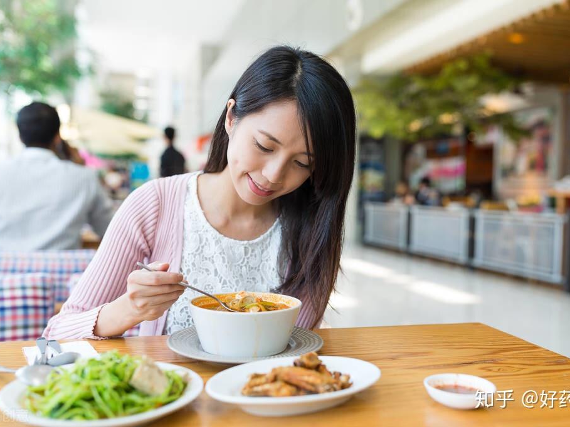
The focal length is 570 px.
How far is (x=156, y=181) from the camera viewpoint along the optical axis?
4.87ft

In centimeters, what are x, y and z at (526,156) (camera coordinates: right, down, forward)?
(550, -131, 1284)

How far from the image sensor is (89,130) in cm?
883

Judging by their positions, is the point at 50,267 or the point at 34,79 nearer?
the point at 50,267

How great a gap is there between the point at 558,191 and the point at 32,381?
24.2ft

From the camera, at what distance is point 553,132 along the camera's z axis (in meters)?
12.1

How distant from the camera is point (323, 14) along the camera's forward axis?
33.4 feet

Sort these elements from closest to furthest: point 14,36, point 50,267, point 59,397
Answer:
1. point 59,397
2. point 50,267
3. point 14,36

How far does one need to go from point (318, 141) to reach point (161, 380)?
69 centimetres

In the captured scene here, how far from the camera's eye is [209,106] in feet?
74.4

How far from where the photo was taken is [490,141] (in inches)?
553

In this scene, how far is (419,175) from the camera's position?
14.7 meters

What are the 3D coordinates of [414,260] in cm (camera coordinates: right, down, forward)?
(208, 76, 908)

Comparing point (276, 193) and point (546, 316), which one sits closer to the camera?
point (276, 193)

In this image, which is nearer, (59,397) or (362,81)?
(59,397)

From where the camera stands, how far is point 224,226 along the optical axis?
1.54m

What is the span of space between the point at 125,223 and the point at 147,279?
414mm

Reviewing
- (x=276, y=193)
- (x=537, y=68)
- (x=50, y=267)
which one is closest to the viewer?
(x=276, y=193)

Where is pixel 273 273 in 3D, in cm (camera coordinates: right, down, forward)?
(-3, 17, 155)

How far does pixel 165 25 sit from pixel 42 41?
1368 cm

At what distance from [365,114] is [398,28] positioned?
1905 millimetres

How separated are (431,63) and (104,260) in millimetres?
9574

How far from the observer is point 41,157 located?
2877 millimetres
